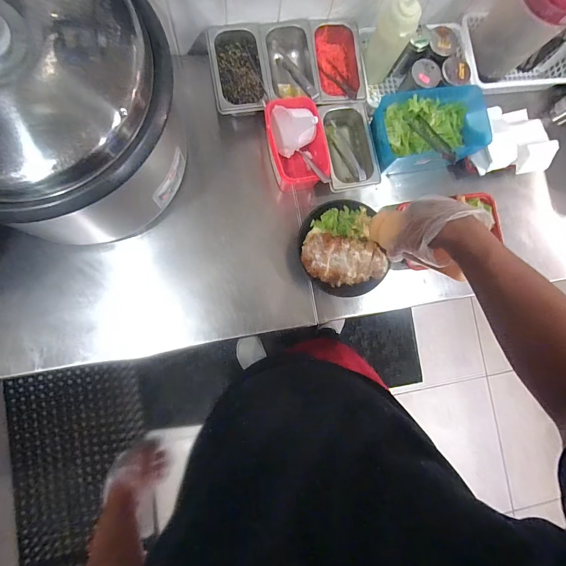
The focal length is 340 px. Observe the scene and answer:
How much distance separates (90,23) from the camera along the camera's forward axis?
1.446ft

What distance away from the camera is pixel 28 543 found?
143.7 cm

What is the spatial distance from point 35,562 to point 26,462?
43.7 cm

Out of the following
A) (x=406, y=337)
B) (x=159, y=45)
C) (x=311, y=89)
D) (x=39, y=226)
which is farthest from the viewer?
(x=406, y=337)

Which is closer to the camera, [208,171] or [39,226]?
[39,226]

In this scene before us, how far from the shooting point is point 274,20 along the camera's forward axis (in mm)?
662

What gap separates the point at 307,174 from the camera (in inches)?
28.37

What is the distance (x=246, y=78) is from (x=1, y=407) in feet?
4.950

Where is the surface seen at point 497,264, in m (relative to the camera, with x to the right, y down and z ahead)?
(0.256, -0.022, 0.406)

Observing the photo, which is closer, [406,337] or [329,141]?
[329,141]

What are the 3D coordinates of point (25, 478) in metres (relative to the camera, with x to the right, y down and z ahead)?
(-1.078, 0.819, 1.424)

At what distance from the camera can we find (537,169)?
73.8 cm

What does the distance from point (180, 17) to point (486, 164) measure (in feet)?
2.209

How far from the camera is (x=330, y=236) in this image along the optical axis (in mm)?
643

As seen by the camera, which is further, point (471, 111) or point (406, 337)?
point (406, 337)

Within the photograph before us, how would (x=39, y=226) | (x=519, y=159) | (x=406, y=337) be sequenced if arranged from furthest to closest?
(x=406, y=337) → (x=519, y=159) → (x=39, y=226)

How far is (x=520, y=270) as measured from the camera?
0.390m

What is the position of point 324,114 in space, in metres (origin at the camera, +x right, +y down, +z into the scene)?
(0.082, -0.332, 0.670)

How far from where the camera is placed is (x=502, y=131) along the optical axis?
702mm

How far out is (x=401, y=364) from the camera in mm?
1561

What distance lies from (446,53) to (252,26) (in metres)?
0.407

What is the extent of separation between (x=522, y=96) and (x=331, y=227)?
663mm

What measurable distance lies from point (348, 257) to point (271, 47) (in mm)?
458
